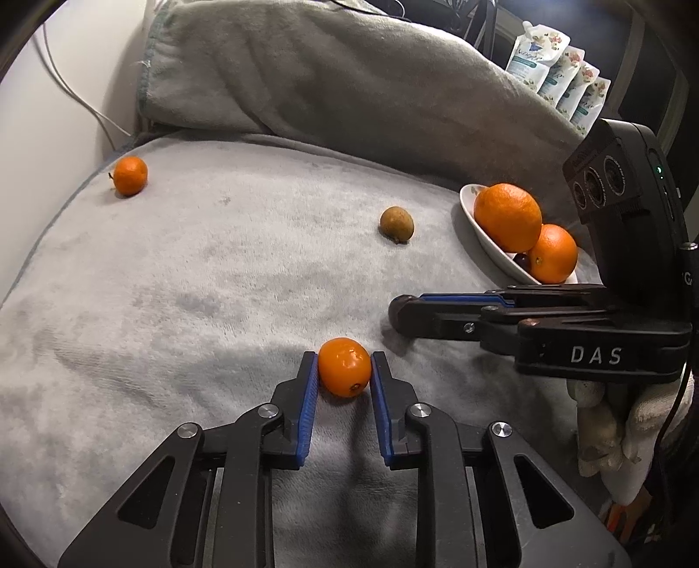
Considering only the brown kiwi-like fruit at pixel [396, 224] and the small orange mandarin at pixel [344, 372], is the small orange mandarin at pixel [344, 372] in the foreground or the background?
The foreground
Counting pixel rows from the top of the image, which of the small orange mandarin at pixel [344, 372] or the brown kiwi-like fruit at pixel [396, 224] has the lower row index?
The brown kiwi-like fruit
